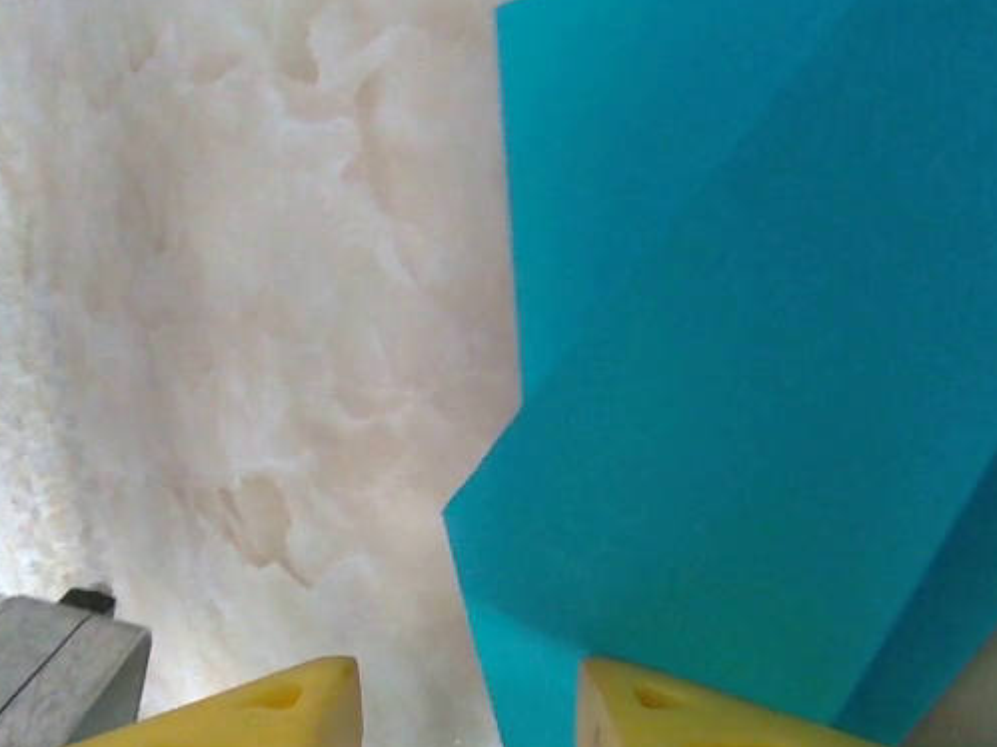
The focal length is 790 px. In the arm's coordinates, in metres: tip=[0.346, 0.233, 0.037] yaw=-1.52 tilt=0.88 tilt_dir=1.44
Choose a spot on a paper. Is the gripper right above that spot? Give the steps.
Paper: at (786, 372)
Going straight down, the gripper lands at: (618, 613)
Offset right in the picture ≈ 0.028 m
Offset up in the picture ≈ 0.044 m
Picture right, in the arm's axes = (cos(yaw), sin(yaw)) = (cos(-1.52), sin(-1.52)) = (0.051, -0.999)
Picture up, in the arm's axes = (-sin(yaw), cos(yaw)) = (0.999, 0.051)
Move = offset right × picture right + offset up × picture up = 0.028 × (0.051, -0.999) + 0.044 × (0.999, 0.051) = (0.045, -0.026) m
Target = tip + move = (0.346, 0.233) + (0.045, -0.026) = (0.391, 0.207) m
Length of the move = √(0.045² + (-0.026)²) = 0.052 m
Lined up (within 0.02 m)? 0.052 ≥ 0.02, so no
